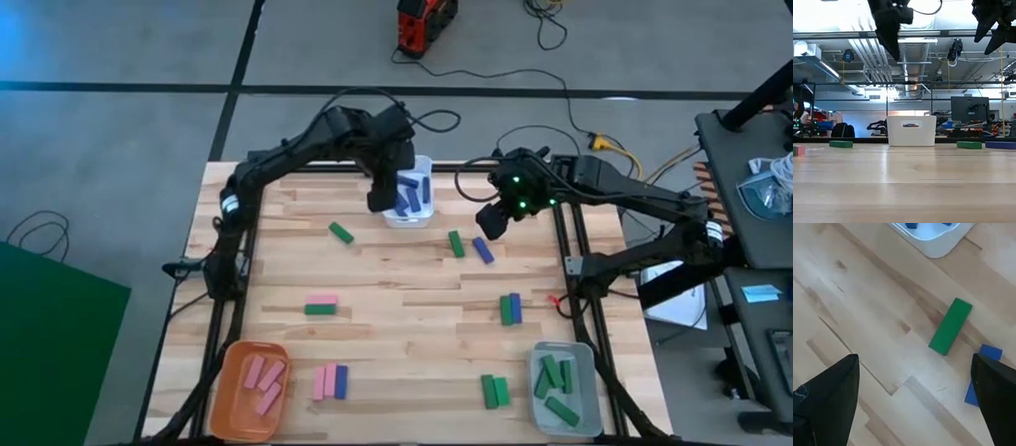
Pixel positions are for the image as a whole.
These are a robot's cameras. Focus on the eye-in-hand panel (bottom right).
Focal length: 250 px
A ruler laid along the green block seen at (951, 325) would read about 0.074 m.
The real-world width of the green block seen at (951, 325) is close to 0.026 m.
